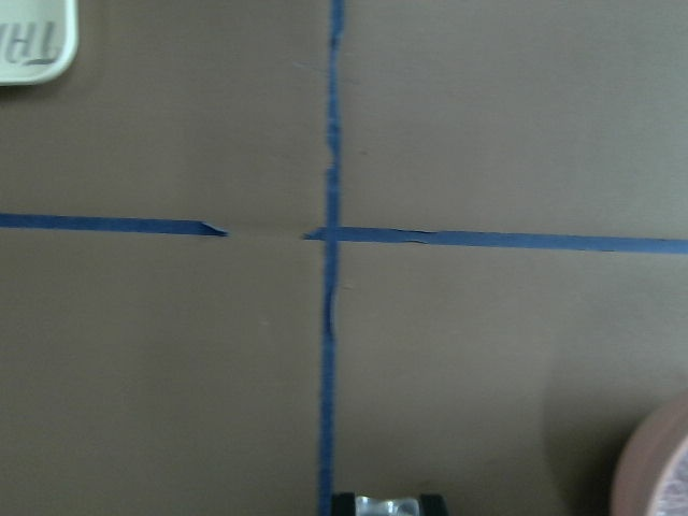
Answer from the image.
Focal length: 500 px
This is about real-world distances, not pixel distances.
Give an estimate of the distance between the point at (367,53) and the point at (546,281). Reply in plain English. Estimated: 20.3 cm.
Give an estimate of the distance between the point at (617,491) and the point at (538,429). Reply in plain English. Estimated: 6.5 cm.
Give an estimate of the distance between the point at (217,499) and the point at (471,84). Reply in plain English. Estimated: 34.1 cm.
The point at (617,491) or the point at (217,499), which one's closer? Reply in plain English. The point at (617,491).
